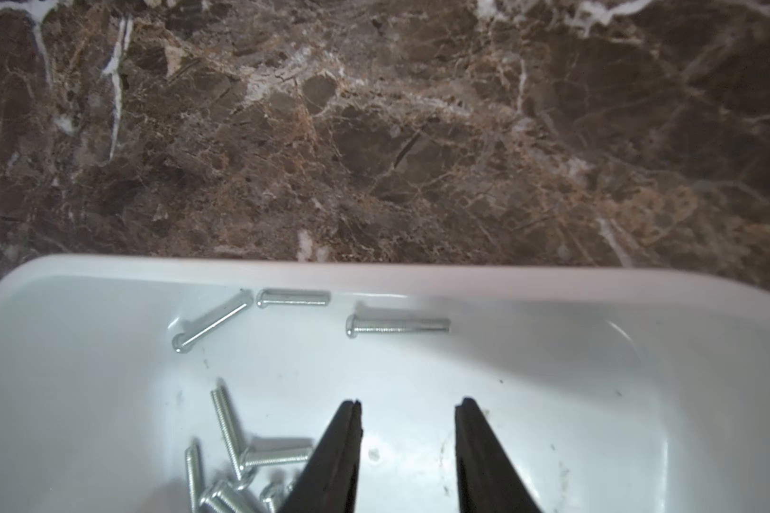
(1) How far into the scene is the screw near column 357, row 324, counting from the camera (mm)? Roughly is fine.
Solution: 139
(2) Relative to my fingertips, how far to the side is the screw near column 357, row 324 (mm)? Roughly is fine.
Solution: 21 left
